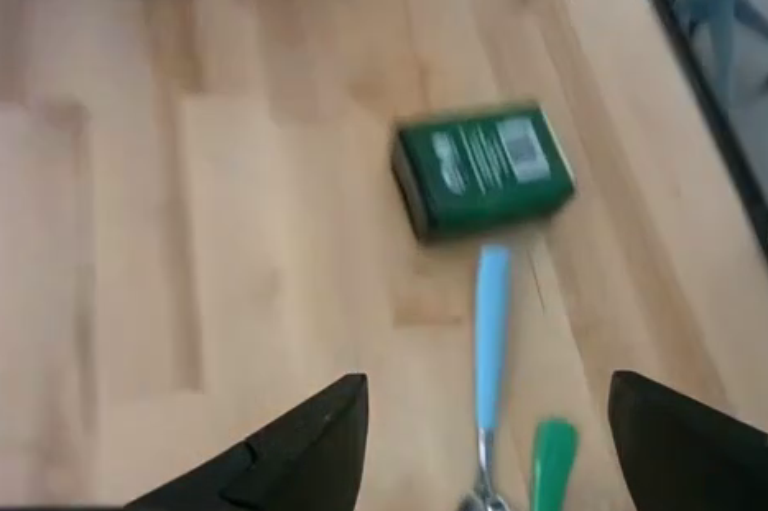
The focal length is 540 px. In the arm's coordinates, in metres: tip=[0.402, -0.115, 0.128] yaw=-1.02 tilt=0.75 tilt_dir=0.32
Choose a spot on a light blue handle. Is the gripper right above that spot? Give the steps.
Light blue handle: at (492, 280)
Going straight down, the gripper lands at: (401, 457)
Offset right in the image ≈ 0.040 m
Offset up in the image ≈ 0.083 m
Image right, in the arm's axes = (cos(yaw), sin(yaw)) = (cos(-1.02), sin(-1.02)) = (0.523, -0.852)
Image up, in the arm's axes = (-sin(yaw), cos(yaw)) = (0.852, 0.523)
Move = offset right × image right + offset up × image up = 0.040 × (0.523, -0.852) + 0.083 × (0.852, 0.523) = (0.092, 0.009) m
Goal = tip + move = (0.402, -0.115) + (0.092, 0.009) = (0.494, -0.106) m
Distance to move = √(0.092² + 0.009²) = 0.092 m
Lined up (within 0.02 m)? 0.092 ≥ 0.02, so no
